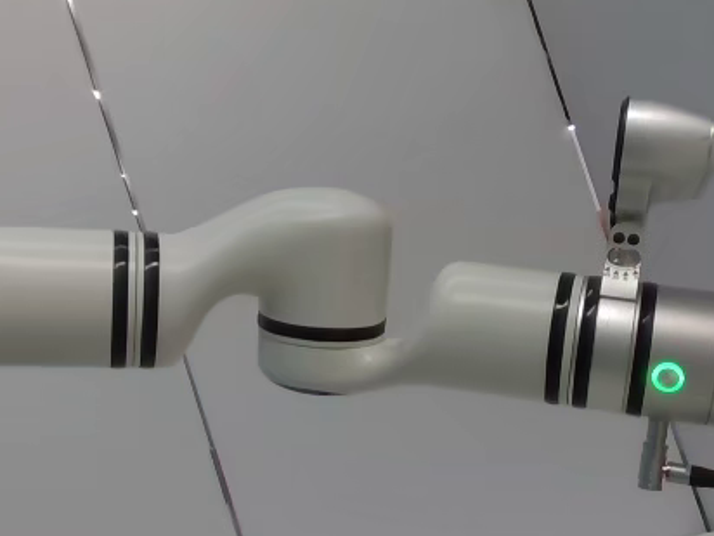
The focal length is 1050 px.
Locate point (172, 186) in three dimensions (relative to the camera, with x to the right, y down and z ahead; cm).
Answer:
(-14.7, -6.5, 85.9)

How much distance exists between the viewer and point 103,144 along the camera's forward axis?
2.791ft

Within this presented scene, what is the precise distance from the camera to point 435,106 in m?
0.935

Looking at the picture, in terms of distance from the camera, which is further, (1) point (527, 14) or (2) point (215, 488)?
(1) point (527, 14)

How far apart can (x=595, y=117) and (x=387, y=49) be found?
0.195 metres

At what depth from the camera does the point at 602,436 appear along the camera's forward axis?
92.6 centimetres

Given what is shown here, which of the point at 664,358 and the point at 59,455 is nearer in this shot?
the point at 664,358

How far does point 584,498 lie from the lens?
91.0 centimetres

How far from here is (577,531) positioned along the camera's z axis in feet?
2.962

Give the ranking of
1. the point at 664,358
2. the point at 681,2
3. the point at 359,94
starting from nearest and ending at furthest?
the point at 664,358 → the point at 681,2 → the point at 359,94

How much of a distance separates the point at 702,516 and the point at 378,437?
0.320 meters

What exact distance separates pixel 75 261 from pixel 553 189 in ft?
1.978

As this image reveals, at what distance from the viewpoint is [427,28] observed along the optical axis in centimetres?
94.5

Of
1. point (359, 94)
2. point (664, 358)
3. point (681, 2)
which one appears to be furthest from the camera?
point (359, 94)

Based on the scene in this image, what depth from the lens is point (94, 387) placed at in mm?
815

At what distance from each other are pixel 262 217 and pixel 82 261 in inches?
2.90

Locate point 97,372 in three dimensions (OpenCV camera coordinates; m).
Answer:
(-0.196, 0.080, 0.817)

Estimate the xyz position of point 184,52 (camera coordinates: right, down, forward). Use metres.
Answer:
(-0.139, -0.175, 0.882)

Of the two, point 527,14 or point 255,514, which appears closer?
point 255,514

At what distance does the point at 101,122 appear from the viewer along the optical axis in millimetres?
854

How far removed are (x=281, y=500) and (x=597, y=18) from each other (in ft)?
1.579

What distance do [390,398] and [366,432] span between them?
3.6 centimetres

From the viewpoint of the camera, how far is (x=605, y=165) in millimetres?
938
